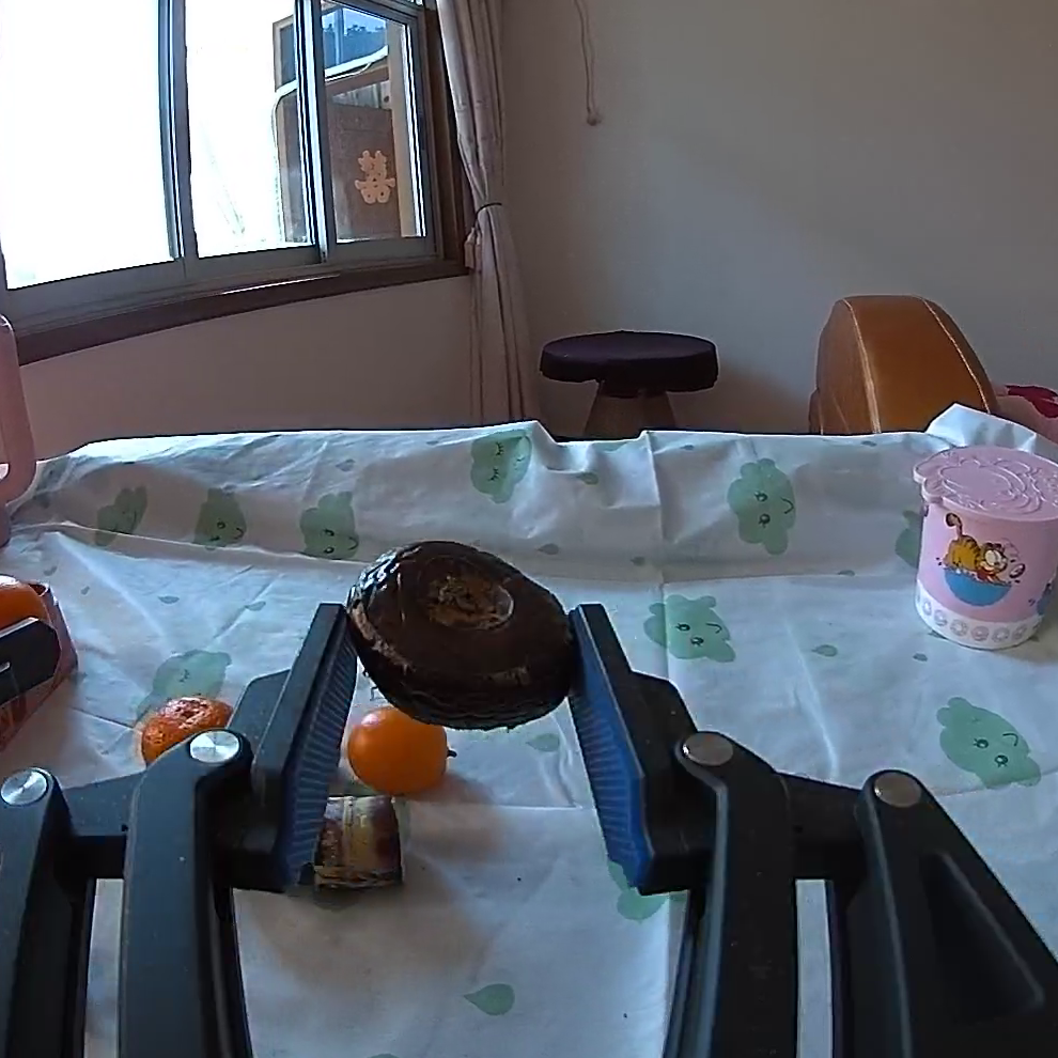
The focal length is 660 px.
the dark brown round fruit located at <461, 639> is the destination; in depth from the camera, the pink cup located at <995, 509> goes closer
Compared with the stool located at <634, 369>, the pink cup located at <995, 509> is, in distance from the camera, closer.
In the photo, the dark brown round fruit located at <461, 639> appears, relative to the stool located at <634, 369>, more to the left.
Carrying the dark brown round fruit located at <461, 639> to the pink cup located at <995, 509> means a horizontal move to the right in the frame.
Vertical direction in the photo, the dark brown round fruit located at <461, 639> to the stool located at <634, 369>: up.
